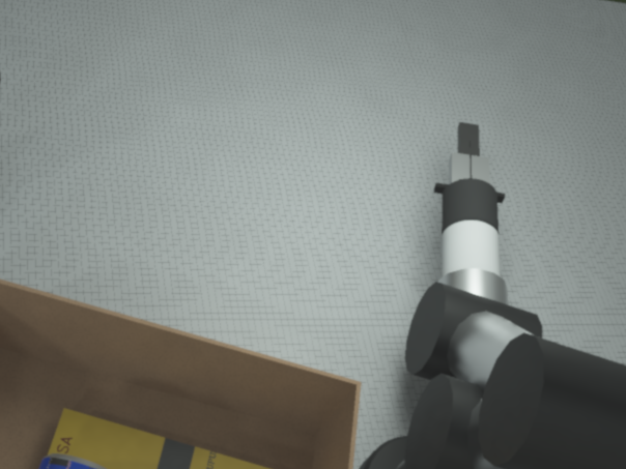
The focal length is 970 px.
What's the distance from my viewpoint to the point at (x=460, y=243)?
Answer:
109.4 cm.
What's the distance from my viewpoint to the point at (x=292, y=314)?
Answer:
110.8 cm.
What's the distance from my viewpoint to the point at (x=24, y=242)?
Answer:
104.4 cm.
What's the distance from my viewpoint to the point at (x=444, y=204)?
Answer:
115.3 cm.
